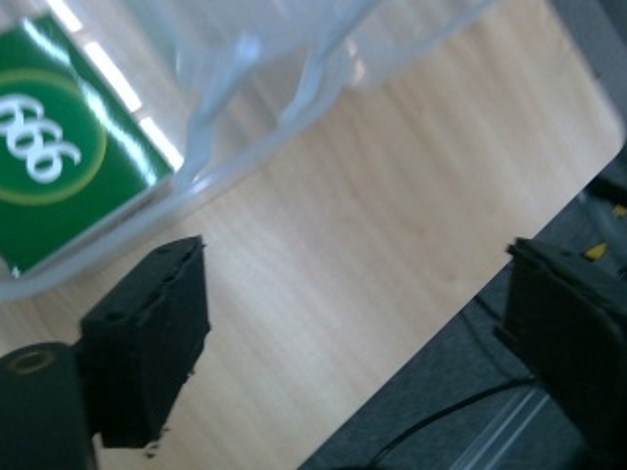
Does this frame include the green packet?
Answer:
Yes
